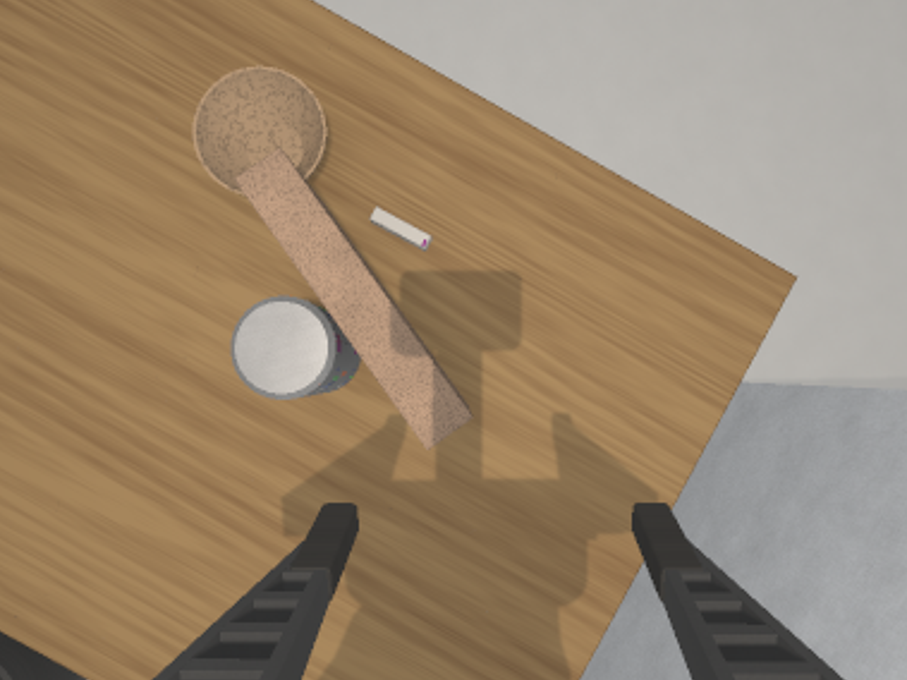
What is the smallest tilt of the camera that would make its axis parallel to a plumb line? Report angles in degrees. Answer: 3 degrees
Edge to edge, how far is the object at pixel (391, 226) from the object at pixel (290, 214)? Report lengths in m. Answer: 0.022 m
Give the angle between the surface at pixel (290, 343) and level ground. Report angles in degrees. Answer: 0 degrees
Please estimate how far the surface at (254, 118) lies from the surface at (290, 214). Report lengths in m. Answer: 0.178 m
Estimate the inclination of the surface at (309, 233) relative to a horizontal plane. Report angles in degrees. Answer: 0 degrees
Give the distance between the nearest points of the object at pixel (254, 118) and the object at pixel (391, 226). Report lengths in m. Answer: 0.053 m
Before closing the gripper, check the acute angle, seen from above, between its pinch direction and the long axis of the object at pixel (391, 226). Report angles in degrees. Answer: 28 degrees
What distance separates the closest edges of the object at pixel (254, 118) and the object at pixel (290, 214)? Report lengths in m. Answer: 0.008 m
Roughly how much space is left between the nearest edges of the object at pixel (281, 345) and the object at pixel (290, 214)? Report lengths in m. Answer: 0.005 m
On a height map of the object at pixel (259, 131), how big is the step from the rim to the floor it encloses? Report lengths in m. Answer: 0.042 m
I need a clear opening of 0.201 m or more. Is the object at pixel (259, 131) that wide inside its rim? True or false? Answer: false
